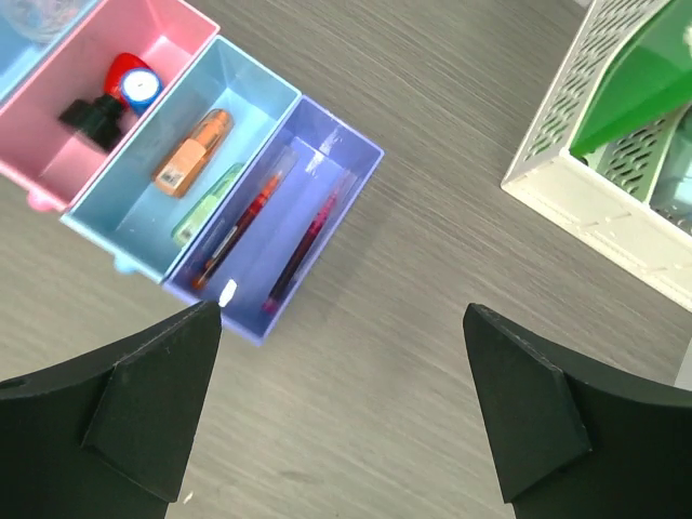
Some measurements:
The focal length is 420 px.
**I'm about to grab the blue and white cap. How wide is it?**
Approx. 2.6 centimetres

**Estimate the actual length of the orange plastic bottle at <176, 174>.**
Approx. 8.4 centimetres

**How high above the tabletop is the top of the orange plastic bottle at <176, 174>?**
Approx. 1.8 centimetres

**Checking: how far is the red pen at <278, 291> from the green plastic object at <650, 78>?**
Approx. 29.8 centimetres

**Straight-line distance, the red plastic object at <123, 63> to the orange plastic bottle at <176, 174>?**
Approx. 9.1 centimetres

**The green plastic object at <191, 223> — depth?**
Approx. 33.4 centimetres

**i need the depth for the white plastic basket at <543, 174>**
Approx. 35.6 centimetres

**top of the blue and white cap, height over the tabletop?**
Approx. 6.9 centimetres

